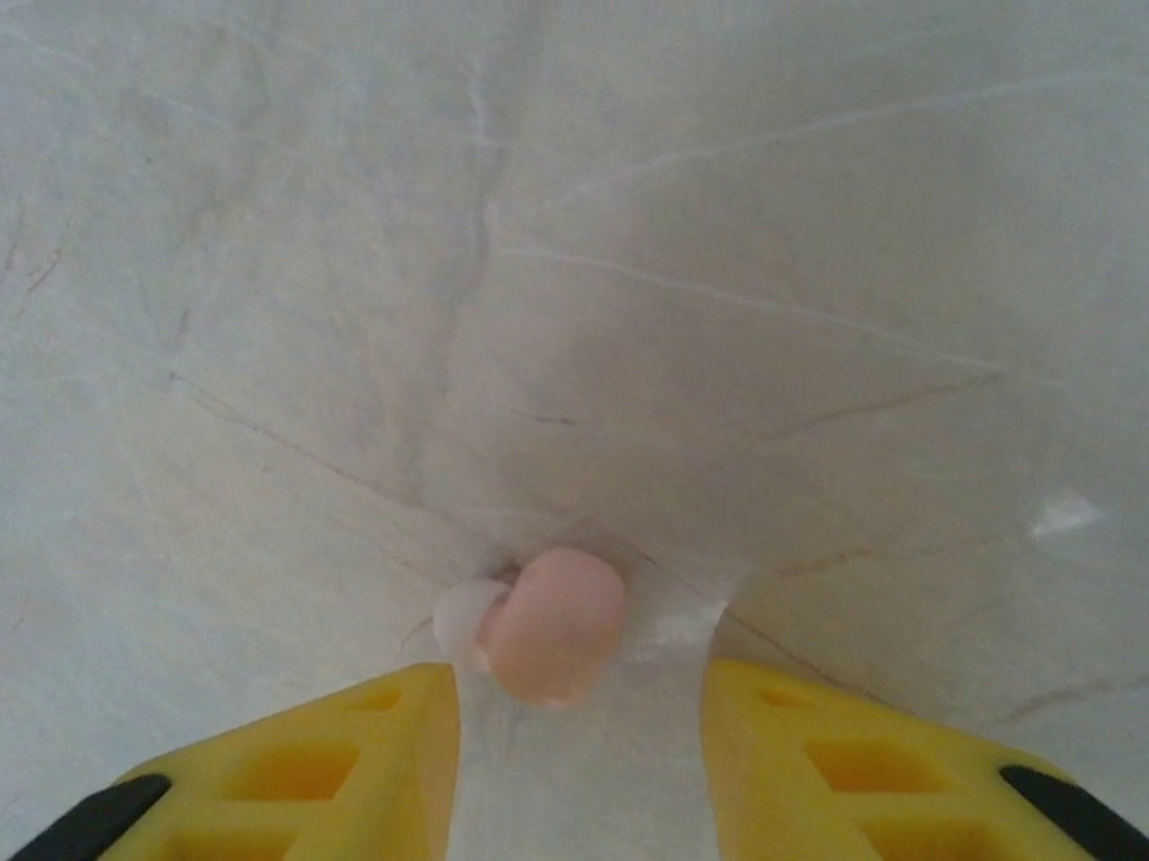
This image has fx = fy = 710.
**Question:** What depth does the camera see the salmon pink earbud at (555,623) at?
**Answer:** I'd say 8.8 cm.

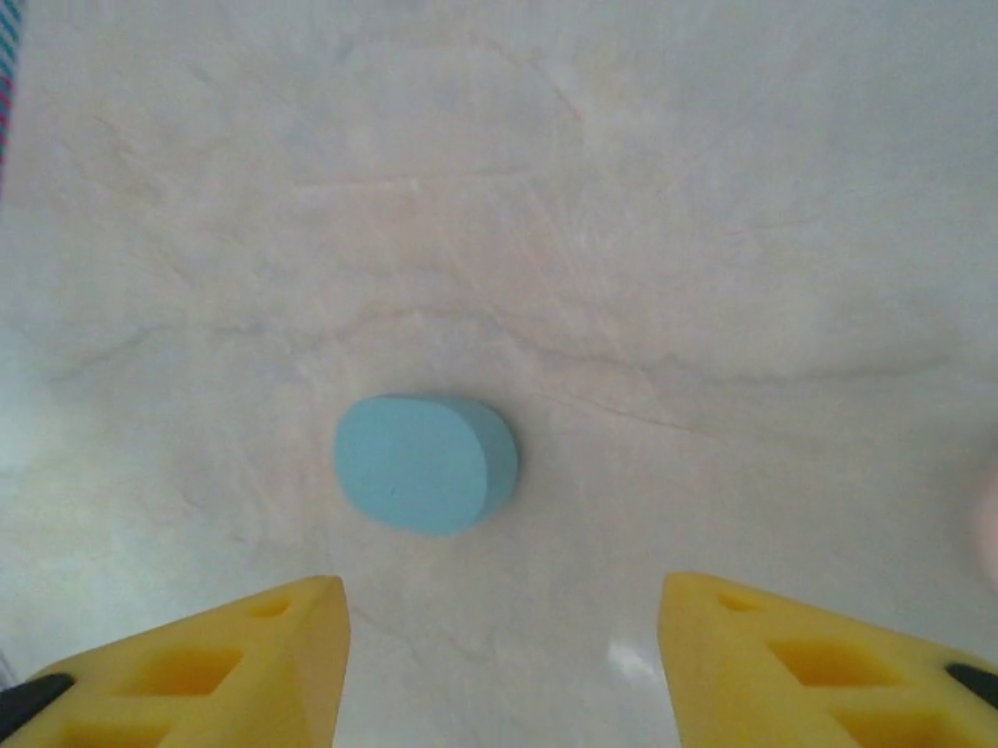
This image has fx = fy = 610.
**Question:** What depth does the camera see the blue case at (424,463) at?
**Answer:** I'd say 17.9 cm.

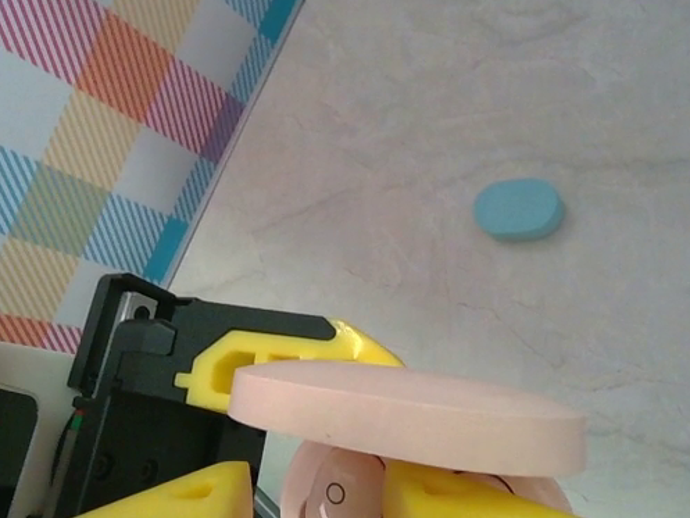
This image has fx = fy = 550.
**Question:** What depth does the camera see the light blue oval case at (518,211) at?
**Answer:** I'd say 38.0 cm.

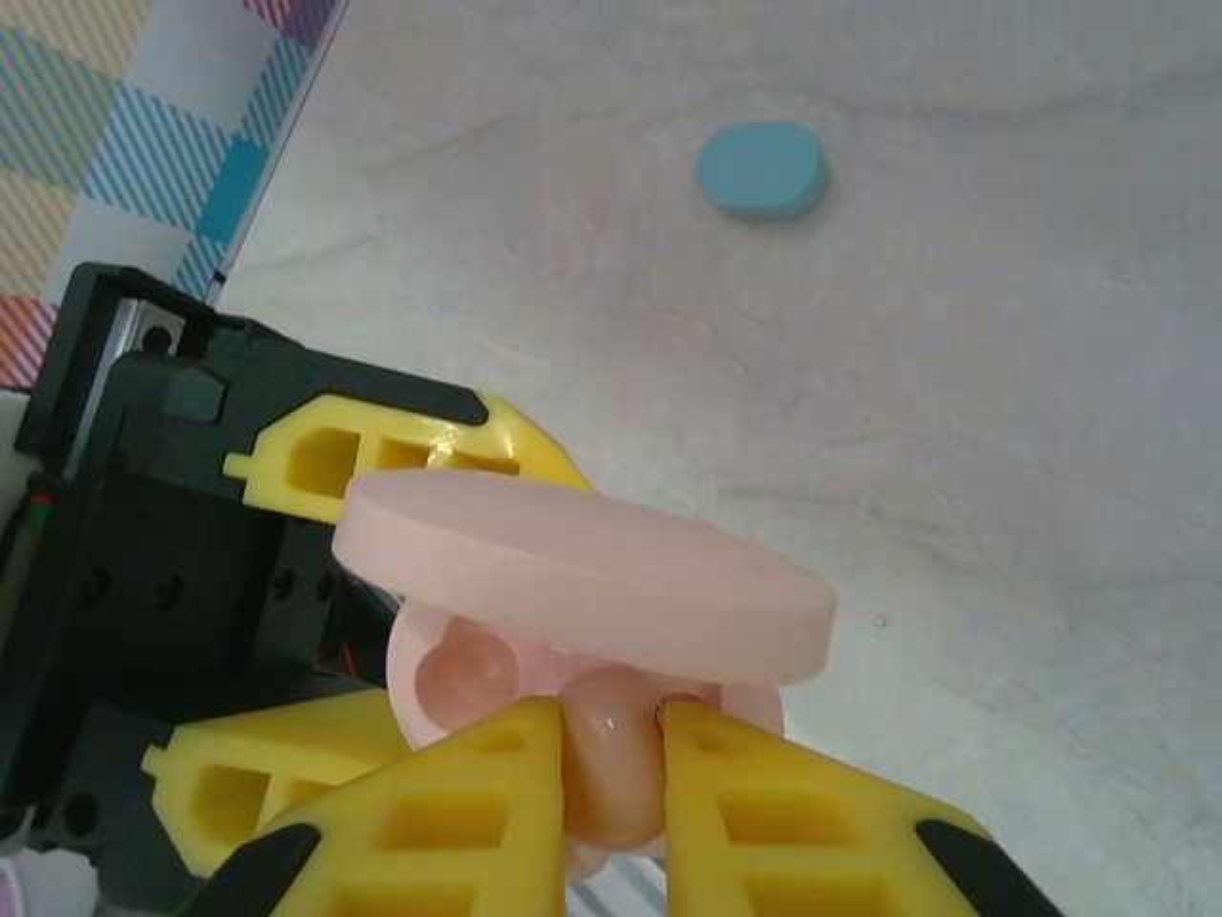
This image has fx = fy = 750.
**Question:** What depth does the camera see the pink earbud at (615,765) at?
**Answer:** I'd say 8.3 cm.

